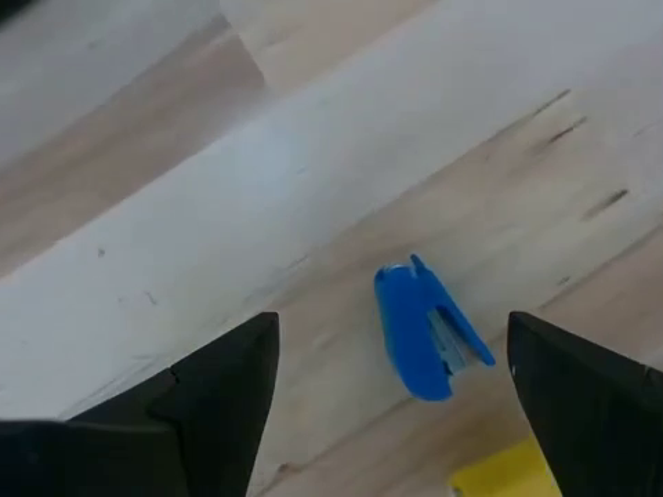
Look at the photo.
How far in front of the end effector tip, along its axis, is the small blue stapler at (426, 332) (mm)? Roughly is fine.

13 mm

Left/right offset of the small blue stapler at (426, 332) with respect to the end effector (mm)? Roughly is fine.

9 mm right

